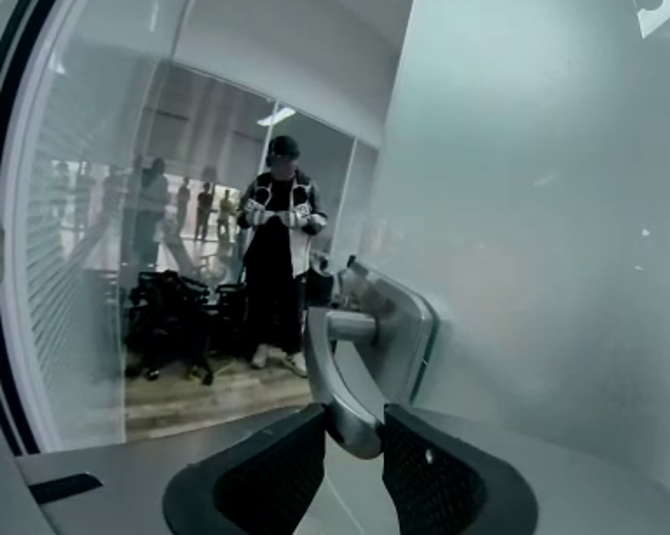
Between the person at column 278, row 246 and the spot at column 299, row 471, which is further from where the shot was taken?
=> The person at column 278, row 246.
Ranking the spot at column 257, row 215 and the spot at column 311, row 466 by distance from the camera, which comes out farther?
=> The spot at column 257, row 215.
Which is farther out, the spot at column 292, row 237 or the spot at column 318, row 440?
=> The spot at column 292, row 237.
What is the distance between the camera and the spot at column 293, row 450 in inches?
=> 2.9 inches.
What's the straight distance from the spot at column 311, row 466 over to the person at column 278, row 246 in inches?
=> 60.6 inches.
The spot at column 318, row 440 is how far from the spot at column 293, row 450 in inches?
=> 0.7 inches.
